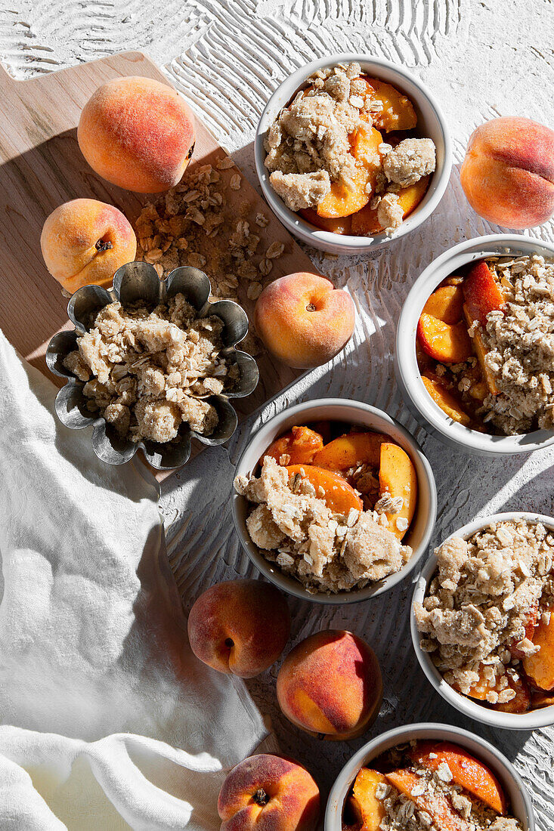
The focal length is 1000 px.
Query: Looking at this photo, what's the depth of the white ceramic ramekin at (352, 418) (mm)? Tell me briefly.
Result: Somewhere near 514mm.
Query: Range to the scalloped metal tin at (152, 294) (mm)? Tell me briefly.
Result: The camera is 515mm from the scalloped metal tin at (152, 294).
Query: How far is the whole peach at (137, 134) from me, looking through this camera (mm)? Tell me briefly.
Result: Its depth is about 500mm.
